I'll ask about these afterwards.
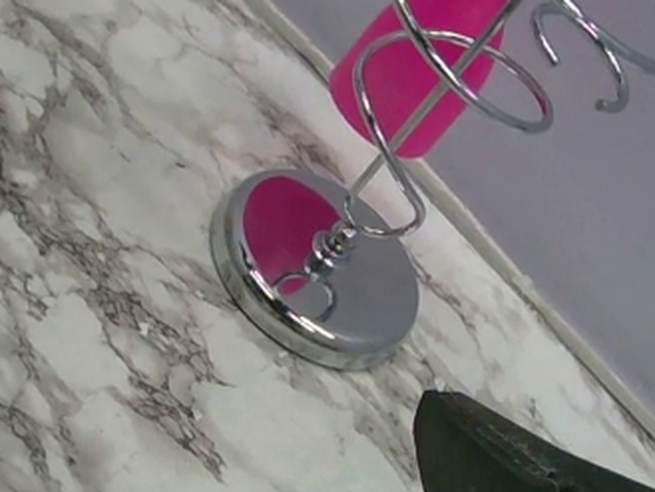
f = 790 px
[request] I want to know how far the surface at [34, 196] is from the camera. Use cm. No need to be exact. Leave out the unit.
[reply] 43
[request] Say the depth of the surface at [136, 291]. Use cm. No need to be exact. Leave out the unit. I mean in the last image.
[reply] 43
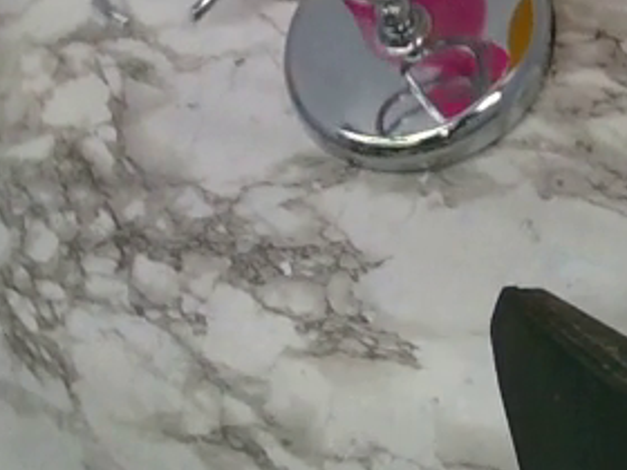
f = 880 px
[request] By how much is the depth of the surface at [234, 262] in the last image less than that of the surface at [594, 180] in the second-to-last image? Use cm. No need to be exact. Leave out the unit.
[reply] 13
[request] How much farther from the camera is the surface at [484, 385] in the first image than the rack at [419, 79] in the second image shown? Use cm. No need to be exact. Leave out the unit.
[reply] 9
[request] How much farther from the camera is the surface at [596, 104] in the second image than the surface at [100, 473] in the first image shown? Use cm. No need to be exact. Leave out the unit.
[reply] 8
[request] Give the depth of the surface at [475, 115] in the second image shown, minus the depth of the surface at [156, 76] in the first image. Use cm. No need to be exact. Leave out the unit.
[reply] -12
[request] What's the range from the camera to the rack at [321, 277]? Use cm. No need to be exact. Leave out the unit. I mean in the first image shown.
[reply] 49
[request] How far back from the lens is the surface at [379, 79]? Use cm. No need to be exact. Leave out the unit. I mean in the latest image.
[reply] 46
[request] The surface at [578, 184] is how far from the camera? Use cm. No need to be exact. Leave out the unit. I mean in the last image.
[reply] 42
